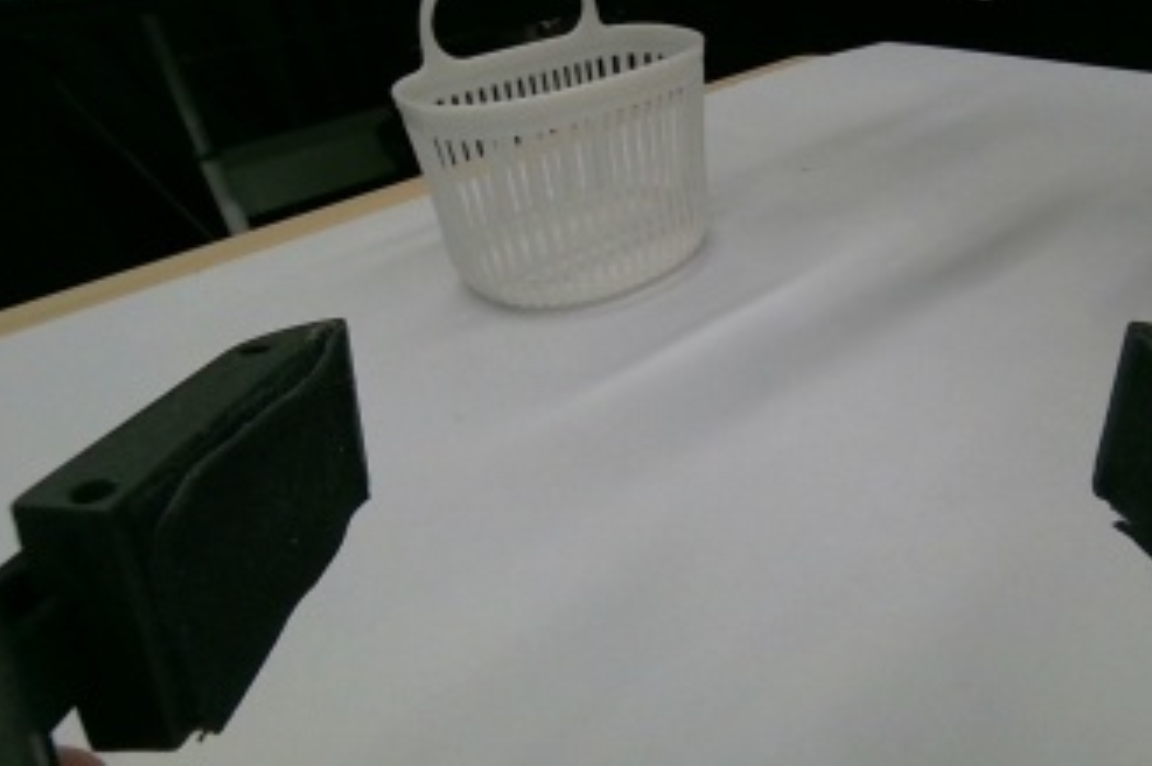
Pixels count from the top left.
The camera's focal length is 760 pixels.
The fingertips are 4.1 in off the table.
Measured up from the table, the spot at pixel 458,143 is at 3.2 in.
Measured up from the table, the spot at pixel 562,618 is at 0.0 in.
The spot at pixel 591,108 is 3.5 in above the table.
